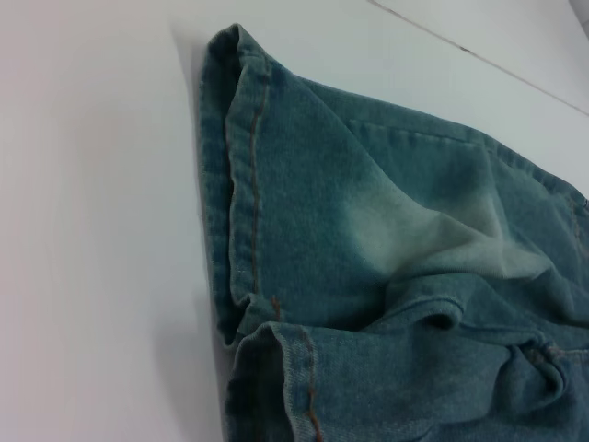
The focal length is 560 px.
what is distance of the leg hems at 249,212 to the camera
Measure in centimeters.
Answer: 27.0 centimeters
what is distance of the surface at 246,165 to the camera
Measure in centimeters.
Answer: 28.3 centimeters
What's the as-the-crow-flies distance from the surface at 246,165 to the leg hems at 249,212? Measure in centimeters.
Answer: 2.7 centimeters
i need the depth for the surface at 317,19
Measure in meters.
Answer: 0.403 meters
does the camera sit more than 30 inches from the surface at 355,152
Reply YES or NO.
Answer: NO
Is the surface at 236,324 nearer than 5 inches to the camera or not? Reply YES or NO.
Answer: NO
